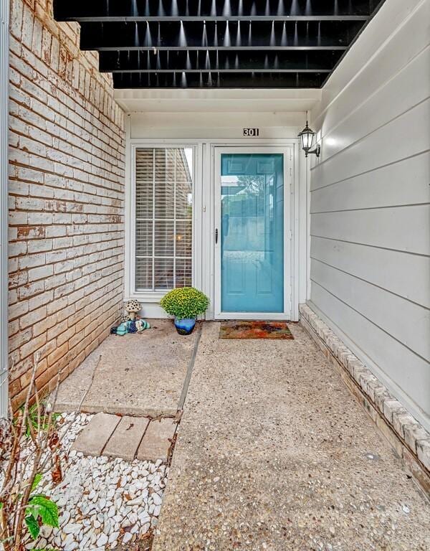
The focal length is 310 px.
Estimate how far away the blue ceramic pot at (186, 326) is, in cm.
339.3
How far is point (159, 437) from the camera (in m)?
1.739
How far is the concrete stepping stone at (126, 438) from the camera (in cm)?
175.6
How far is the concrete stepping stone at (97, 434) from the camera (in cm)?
177.9
